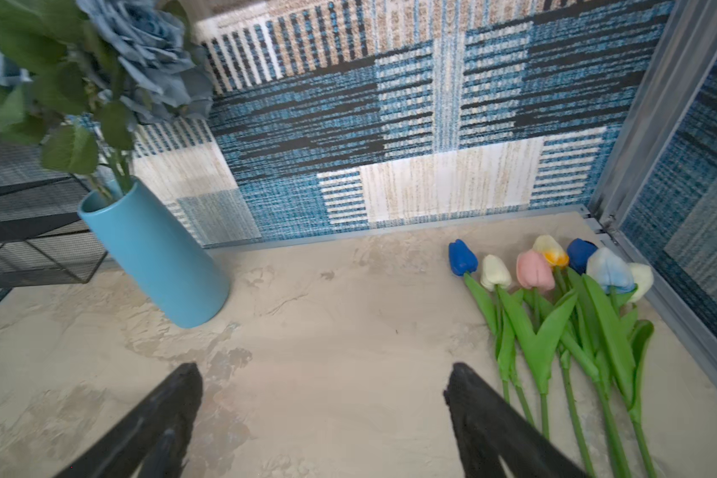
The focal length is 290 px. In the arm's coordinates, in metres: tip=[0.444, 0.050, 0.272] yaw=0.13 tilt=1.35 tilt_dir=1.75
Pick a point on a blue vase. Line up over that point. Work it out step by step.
Blue vase: at (148, 241)
Going straight down, the gripper lands: below the image
Gap right in the image ≈ -0.234 m
Gap up in the image ≈ 0.211 m
Image right, in the arm's axes = (cos(yaw), sin(yaw)) = (cos(0.13), sin(0.13)) = (0.992, 0.130)
Image up, in the arm's axes = (-sin(yaw), cos(yaw)) = (-0.130, 0.992)
Move = gap right × image right + gap up × image up = -0.234 × (0.992, 0.130) + 0.211 × (-0.130, 0.992) = (-0.260, 0.179) m
Goal = tip + move = (0.444, 0.050) + (-0.260, 0.179) = (0.184, 0.229) m
Distance to move = √((-0.260)² + 0.179²) = 0.316 m
Already lined up (within 0.02 m)? 0.316 ≥ 0.02, so no
